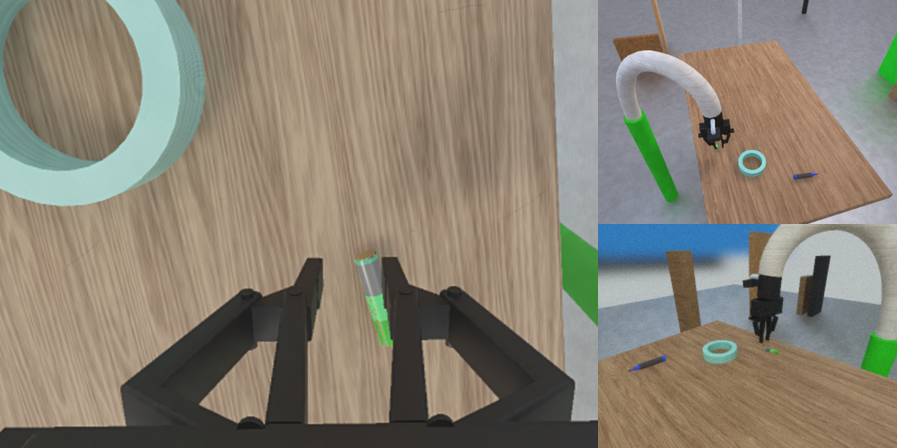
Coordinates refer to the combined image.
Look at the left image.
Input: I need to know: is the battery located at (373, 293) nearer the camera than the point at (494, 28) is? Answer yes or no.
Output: no
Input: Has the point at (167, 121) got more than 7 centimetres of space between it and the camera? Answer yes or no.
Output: yes
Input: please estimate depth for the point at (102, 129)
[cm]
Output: 20.5 centimetres
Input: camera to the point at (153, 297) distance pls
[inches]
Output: 9.0 inches
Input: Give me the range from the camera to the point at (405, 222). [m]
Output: 0.193 metres
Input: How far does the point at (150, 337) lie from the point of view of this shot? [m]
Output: 0.235 metres
